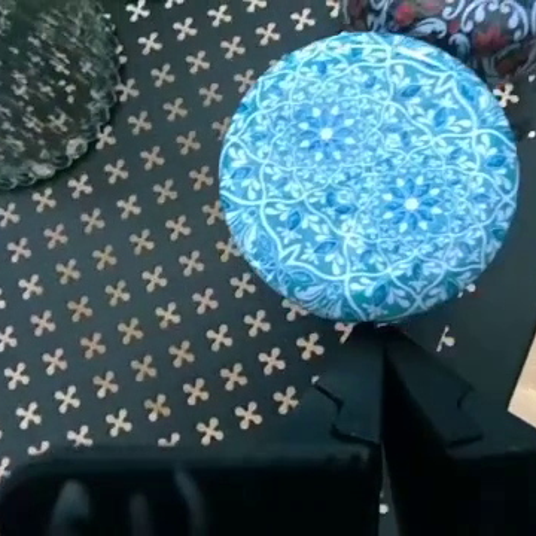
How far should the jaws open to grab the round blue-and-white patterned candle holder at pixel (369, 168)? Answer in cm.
6.0 centimetres
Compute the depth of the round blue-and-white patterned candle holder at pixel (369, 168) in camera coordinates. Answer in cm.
9.7 centimetres
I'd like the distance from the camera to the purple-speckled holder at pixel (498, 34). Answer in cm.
10.2 centimetres
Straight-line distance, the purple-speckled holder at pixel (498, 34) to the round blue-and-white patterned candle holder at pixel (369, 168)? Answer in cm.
4.0 centimetres
